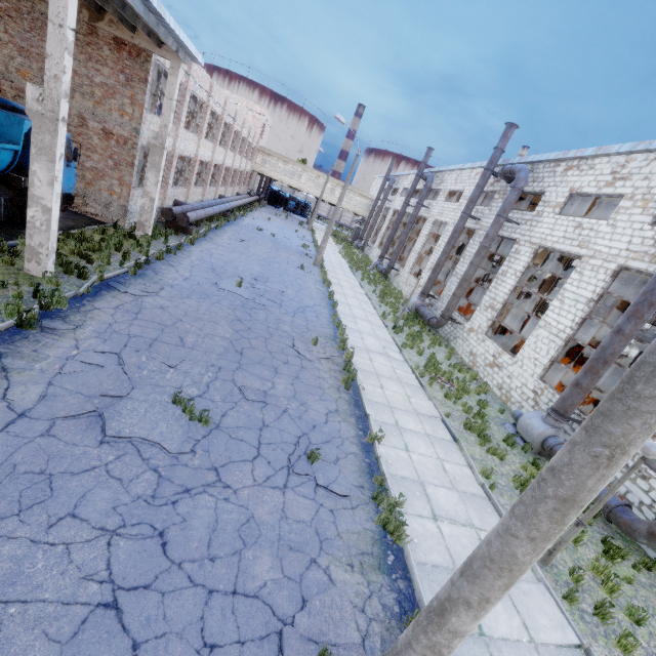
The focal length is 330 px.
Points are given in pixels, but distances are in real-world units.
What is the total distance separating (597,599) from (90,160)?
22703mm

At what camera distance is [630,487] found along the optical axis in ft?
31.6

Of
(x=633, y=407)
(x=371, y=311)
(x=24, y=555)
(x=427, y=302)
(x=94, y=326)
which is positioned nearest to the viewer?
(x=633, y=407)

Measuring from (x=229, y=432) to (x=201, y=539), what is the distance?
2.34m

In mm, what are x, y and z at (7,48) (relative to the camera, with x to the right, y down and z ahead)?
(-13107, -11430, 13422)

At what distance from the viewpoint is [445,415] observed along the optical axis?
1149cm

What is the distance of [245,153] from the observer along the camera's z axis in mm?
41625

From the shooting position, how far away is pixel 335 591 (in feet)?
16.1

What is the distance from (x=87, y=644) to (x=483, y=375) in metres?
17.0

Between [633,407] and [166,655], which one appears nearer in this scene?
[633,407]

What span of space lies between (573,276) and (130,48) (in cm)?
2080

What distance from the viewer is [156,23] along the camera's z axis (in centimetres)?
1046

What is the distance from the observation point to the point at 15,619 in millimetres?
3520

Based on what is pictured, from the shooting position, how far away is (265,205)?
55938mm

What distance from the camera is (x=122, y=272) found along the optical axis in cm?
1184

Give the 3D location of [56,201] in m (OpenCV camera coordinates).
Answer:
(-7.47, -3.49, 9.04)

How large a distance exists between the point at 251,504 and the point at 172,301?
807 centimetres

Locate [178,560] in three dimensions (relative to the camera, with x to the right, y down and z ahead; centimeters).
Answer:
(-208, 324, 458)

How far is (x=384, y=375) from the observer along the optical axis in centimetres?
1266

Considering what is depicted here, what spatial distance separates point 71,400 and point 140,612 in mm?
4015

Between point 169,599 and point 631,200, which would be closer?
point 169,599

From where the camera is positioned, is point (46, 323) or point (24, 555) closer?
point (24, 555)

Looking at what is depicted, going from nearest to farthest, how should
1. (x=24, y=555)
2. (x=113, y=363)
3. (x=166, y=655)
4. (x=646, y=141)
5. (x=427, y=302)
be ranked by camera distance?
(x=166, y=655) < (x=24, y=555) < (x=113, y=363) < (x=646, y=141) < (x=427, y=302)
